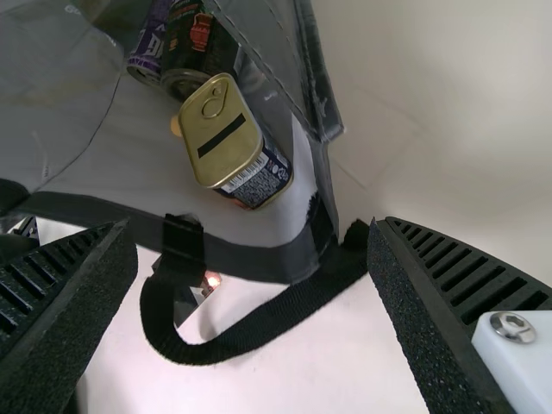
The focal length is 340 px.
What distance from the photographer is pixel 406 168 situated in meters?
0.209

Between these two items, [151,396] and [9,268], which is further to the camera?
[151,396]

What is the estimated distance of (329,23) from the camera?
0.279 m

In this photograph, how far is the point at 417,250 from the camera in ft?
0.308

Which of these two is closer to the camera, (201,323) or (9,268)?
(9,268)

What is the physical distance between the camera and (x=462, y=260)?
85 millimetres

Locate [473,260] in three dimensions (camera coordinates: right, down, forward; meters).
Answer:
(0.049, 0.014, 0.084)

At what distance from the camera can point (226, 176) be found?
22.1 centimetres

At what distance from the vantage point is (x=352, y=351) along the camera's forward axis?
0.640 feet

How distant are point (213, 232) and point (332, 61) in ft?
0.532

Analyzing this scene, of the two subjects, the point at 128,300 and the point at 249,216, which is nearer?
the point at 249,216

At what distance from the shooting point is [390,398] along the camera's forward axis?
0.583ft

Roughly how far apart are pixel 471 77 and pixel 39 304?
0.235m

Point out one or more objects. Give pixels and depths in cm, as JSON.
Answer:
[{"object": "black strap", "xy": [258, 328], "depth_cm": 23.2}, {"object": "purple can", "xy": [147, 53], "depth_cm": 33.3}, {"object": "dark container", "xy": [194, 47], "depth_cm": 27.4}]

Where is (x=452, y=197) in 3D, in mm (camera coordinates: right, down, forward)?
(99, -5, 189)

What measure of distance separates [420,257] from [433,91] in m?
0.161

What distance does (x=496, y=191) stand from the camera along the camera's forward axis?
178mm

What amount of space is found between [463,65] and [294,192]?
13.5 centimetres
